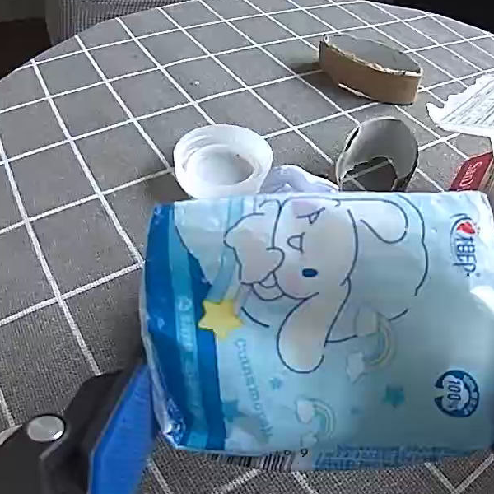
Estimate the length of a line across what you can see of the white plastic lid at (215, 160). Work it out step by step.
Real span ≈ 4.1 cm
Edge pixels: (174, 165), (272, 155)
Span in pixels = √((272 − 174)² + (165 − 155)²) = 99 px
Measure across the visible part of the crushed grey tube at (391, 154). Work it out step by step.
Real span ≈ 3.4 cm
Edge pixels: (343, 149), (419, 157)
Span in pixels = √((419 − 343)² + (157 − 149)²) = 76 px
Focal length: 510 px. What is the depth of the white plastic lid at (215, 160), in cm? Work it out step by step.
Depth = focal length × real span / span in pixels = 510 × 4.1 / 99 = 21.1 cm
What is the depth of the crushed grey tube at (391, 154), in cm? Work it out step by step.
Depth = focal length × real span / span in pixels = 510 × 3.4 / 76 = 22.8 cm
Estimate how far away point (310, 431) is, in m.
0.095
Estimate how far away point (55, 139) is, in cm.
20.7
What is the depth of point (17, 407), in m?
0.120
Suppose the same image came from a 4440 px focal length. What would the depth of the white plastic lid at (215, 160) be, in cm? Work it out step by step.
Depth = focal length × real span / span in pixels = 4440 × 4.1 / 99 = 183.9 cm
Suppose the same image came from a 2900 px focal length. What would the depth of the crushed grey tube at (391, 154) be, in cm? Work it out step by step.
Depth = focal length × real span / span in pixels = 2900 × 3.4 / 76 = 129.7 cm
